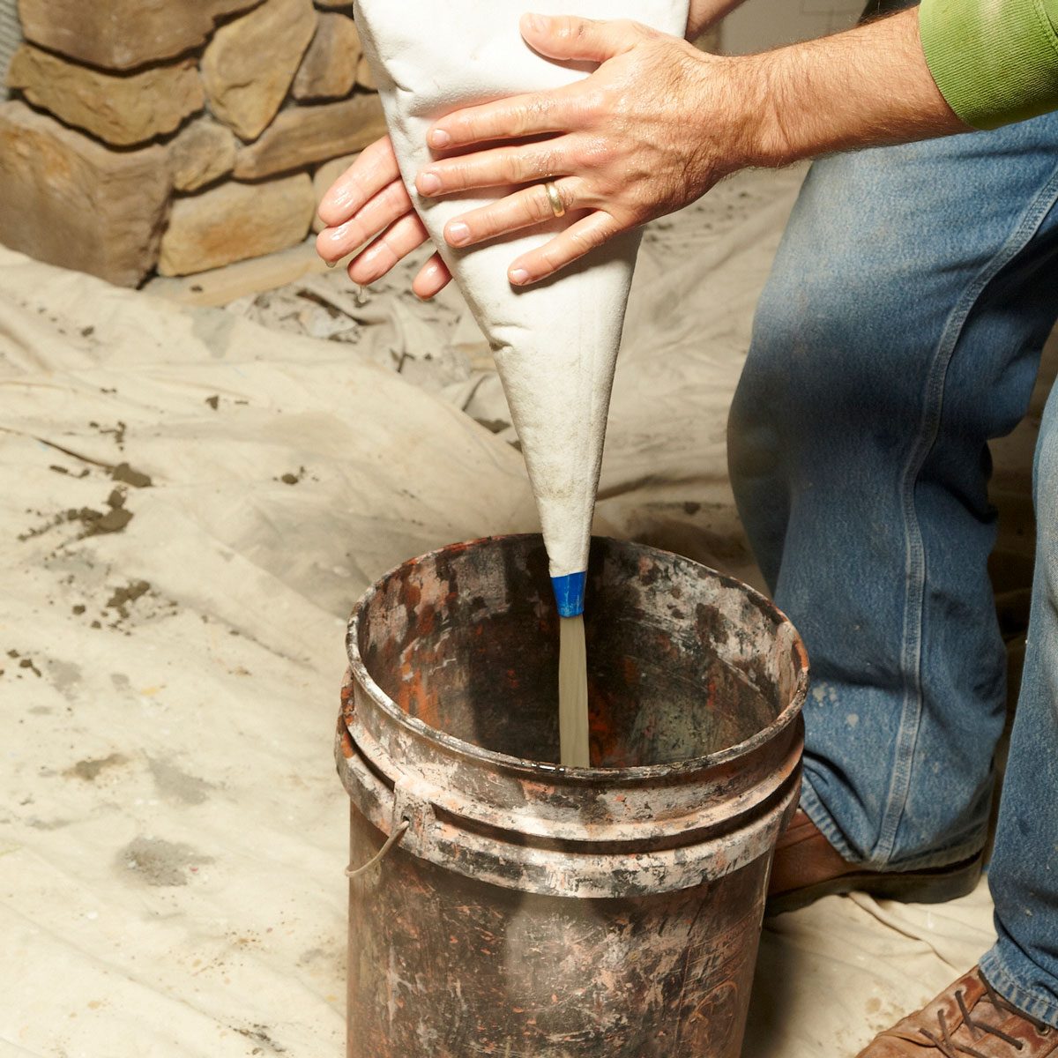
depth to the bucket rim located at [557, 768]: 1.25 metres
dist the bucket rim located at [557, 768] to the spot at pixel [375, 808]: 0.14 metres
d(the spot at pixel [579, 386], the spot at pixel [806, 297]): 0.35 metres
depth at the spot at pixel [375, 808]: 1.32 metres
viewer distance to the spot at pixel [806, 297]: 1.66 metres
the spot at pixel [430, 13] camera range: 1.28 metres
